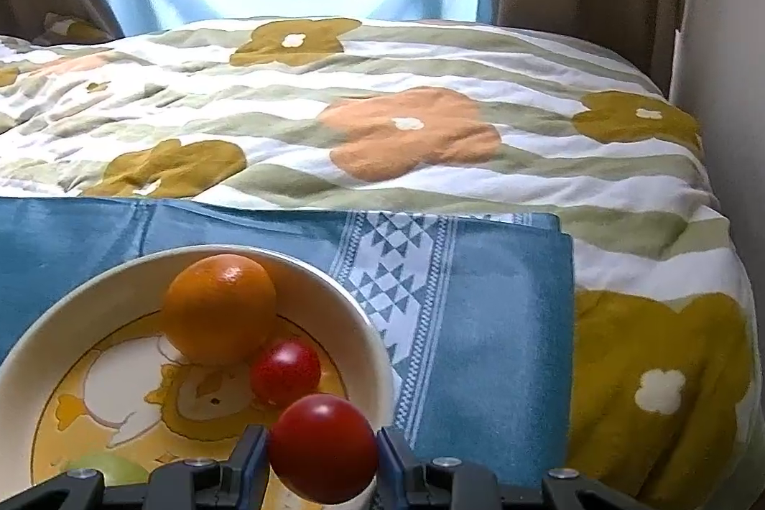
What is the depth value of the cloth at x=480, y=371 (centimeters)? Answer in JSON.
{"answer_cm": 25.2}
Tell me if the red tomato at x=320, y=445 would slide into a 1.2 cm opening without touching the sides. Answer in JSON.
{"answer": false}
